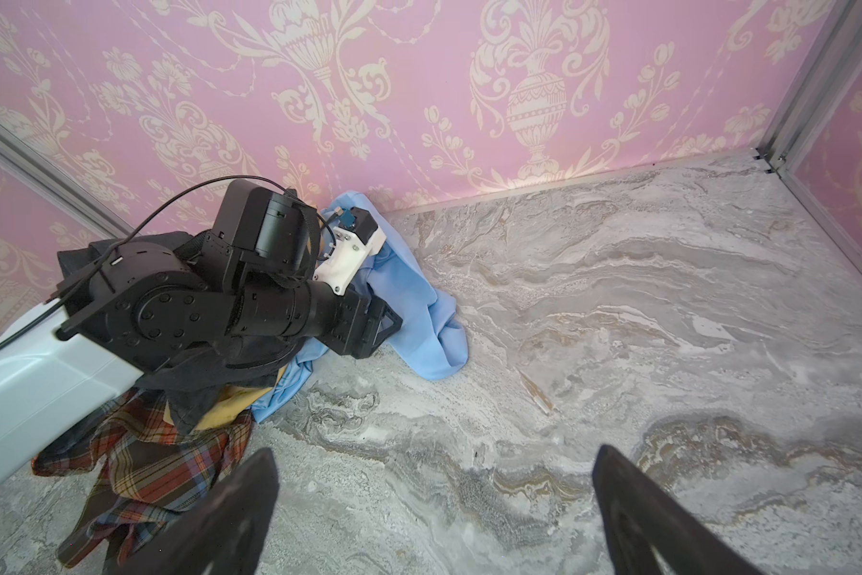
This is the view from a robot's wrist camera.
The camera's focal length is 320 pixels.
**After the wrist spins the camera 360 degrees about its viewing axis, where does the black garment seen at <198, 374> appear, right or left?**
Left.

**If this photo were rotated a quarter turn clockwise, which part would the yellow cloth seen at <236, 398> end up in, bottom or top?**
Top.

